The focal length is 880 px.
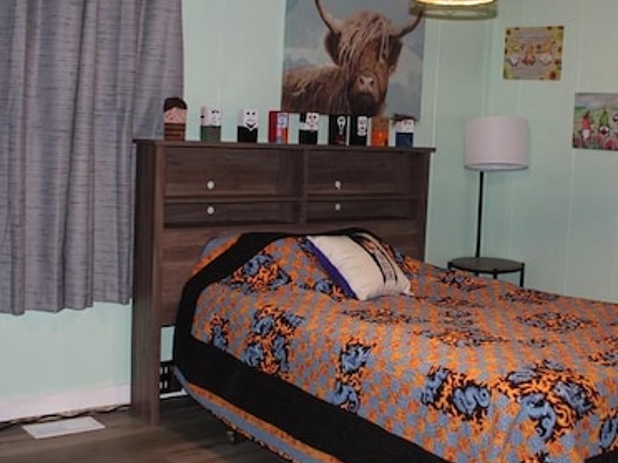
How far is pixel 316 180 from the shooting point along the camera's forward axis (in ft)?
15.3

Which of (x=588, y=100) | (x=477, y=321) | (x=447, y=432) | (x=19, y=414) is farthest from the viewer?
(x=588, y=100)

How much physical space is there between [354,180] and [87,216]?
150 centimetres

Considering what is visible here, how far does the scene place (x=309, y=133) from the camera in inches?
183

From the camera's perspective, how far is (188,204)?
4.26 m

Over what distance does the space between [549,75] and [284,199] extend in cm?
190

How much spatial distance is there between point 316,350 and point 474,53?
9.48 ft

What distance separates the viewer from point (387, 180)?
4.99 m

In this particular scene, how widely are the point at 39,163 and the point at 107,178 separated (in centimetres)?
31

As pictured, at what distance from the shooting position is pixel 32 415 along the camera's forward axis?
4.12 meters

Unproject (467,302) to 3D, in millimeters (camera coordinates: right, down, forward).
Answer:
(696, 312, 3872)

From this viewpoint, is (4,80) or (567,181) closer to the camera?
(4,80)

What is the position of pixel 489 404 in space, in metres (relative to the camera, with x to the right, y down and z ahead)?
(0.52, 0.50, 2.57)

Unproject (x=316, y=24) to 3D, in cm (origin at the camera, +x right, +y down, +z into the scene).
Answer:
(4, -112, 473)

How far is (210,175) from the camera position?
14.1ft

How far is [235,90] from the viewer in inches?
178

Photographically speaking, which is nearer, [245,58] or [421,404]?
[421,404]

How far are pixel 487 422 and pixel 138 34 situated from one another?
250cm

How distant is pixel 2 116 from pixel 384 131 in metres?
2.09

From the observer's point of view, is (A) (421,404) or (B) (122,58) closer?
(A) (421,404)

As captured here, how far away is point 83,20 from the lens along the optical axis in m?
3.93

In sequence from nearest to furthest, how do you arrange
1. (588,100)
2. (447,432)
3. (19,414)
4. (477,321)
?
(447,432), (477,321), (19,414), (588,100)

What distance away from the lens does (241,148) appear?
4.36 meters
